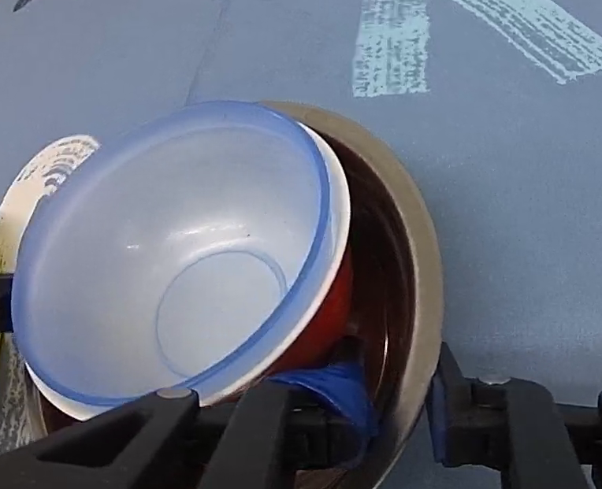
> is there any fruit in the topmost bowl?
no, it's empty
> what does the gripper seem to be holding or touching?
looks like it's at the edge of the stacked bowls
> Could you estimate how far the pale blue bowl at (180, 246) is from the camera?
17.3 cm
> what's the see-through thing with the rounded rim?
it's a translucent bluish plastic bowl.
